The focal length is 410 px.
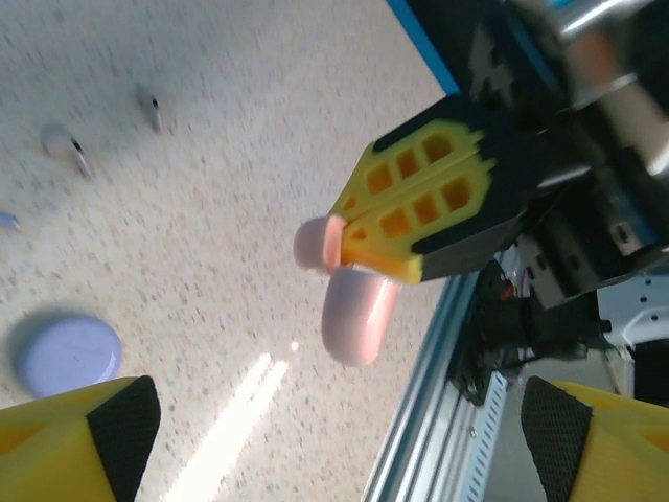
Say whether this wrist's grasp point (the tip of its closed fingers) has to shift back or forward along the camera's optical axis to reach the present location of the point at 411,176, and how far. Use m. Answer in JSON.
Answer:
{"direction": "forward", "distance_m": 0.052}

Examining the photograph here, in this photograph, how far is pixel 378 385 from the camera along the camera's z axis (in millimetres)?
390

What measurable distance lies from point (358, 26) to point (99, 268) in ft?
1.339

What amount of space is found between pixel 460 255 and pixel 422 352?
1.044ft

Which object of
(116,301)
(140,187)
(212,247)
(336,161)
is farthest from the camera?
(336,161)

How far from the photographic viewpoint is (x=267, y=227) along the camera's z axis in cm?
34.5

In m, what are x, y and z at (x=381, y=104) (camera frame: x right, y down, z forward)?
(0.056, -0.176, 0.488)

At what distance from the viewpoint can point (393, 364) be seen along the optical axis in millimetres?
409

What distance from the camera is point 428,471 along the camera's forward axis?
0.407 m

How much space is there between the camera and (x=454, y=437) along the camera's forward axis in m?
0.443

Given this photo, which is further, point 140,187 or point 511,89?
point 140,187

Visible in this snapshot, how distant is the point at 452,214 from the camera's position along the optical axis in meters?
0.136

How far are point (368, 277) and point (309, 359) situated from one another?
237 mm

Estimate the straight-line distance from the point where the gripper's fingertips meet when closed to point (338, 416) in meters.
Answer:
0.281

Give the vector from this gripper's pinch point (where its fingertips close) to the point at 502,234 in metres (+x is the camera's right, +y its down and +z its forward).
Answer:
(0.056, -0.040, 0.045)

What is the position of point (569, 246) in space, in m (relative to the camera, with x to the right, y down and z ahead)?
(0.085, -0.001, 0.145)

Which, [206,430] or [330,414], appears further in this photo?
[330,414]

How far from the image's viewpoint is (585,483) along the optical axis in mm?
72

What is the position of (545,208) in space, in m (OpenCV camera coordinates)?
(0.075, -0.015, 0.145)

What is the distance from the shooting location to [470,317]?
1.653 ft

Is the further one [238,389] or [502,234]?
[238,389]

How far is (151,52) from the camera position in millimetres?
309

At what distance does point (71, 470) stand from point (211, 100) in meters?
0.319

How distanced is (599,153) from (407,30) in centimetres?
52.6

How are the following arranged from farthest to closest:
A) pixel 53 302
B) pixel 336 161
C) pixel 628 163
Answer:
pixel 336 161
pixel 53 302
pixel 628 163

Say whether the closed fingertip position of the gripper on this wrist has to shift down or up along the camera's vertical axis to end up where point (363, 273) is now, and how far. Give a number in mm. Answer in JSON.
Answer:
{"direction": "up", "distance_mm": 27}

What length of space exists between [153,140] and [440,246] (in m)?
0.245
